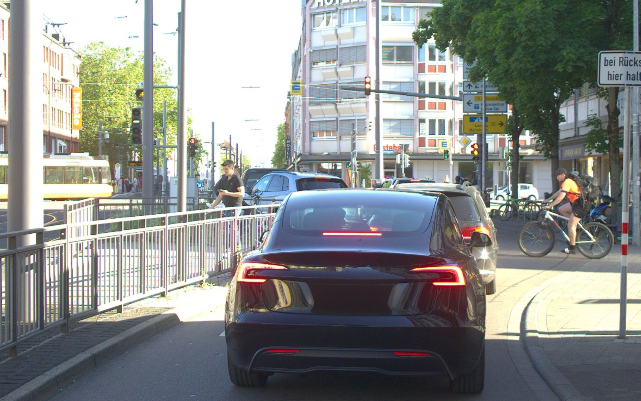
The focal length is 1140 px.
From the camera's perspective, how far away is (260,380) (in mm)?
8193

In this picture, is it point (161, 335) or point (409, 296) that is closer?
point (409, 296)

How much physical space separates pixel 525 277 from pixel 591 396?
31.2ft

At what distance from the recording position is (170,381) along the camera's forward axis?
8.59 metres

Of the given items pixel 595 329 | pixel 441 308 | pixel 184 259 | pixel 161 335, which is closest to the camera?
pixel 441 308

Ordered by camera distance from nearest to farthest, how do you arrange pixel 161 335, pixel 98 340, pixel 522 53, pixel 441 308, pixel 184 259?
pixel 441 308 < pixel 98 340 < pixel 161 335 < pixel 184 259 < pixel 522 53

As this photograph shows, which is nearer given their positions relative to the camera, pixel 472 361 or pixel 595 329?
pixel 472 361

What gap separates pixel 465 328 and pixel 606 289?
887 cm

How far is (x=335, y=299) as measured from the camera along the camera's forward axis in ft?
24.5

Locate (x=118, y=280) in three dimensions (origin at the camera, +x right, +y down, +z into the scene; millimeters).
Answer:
(-1958, 822, 11204)

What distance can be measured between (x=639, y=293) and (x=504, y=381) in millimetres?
6999

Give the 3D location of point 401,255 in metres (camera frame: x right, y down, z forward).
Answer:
(0.54, 0.38, 7.44)

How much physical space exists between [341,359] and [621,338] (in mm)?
4524

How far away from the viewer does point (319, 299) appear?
745cm

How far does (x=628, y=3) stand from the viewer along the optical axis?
3027 centimetres

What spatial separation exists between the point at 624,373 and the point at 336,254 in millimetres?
2854

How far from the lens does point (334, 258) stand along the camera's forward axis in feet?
24.5

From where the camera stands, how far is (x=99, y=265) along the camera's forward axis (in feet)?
35.4

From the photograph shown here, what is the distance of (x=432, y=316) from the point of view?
744 cm

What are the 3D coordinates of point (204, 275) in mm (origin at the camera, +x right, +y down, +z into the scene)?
(-1394, 957, 14042)

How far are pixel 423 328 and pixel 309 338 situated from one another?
75cm

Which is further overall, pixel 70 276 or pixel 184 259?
pixel 184 259

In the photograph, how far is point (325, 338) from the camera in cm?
740
